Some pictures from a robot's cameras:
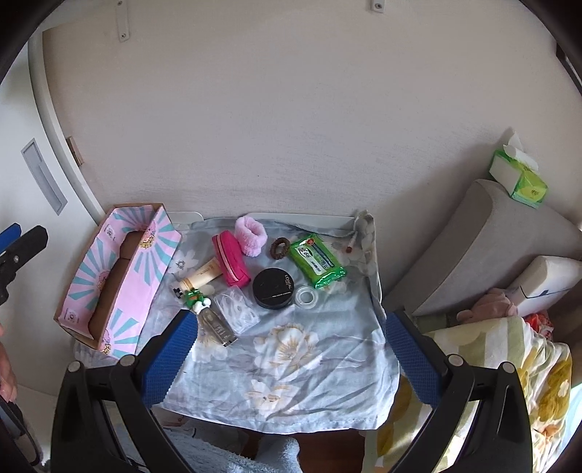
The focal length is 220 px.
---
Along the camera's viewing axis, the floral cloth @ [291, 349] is 33.1 cm out.
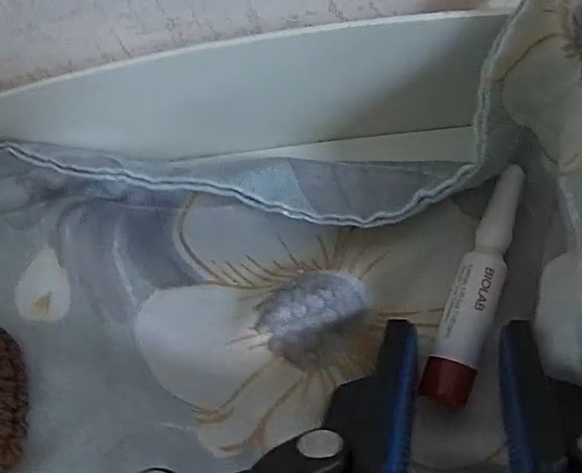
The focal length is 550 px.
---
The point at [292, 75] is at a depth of 14.2 cm.
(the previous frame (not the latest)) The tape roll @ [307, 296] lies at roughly 38.3 cm from the camera.
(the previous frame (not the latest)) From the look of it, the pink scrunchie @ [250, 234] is 40.3 cm from the camera.
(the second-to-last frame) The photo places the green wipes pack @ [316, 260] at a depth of 41.2 cm.
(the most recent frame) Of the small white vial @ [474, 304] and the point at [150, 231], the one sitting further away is the point at [150, 231].
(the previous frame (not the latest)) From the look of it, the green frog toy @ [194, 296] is 35.4 cm from the camera.
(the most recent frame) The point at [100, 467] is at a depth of 12.8 cm.
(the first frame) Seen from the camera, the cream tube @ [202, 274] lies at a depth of 39.0 cm.
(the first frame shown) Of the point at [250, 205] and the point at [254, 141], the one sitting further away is the point at [250, 205].
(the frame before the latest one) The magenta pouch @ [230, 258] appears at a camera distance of 36.0 cm.
